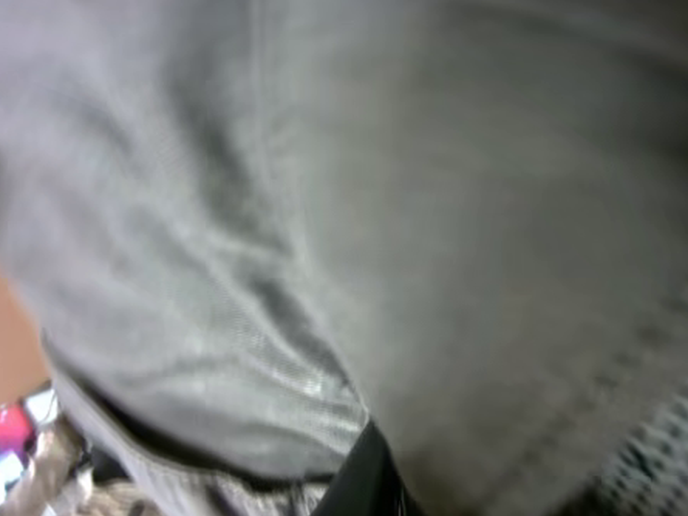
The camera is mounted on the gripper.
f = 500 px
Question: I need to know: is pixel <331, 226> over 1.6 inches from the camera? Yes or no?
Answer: yes

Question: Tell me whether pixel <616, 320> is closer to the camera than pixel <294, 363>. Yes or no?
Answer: yes

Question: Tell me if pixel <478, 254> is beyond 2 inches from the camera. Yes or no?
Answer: yes

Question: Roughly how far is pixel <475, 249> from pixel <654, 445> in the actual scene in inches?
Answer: 1.4

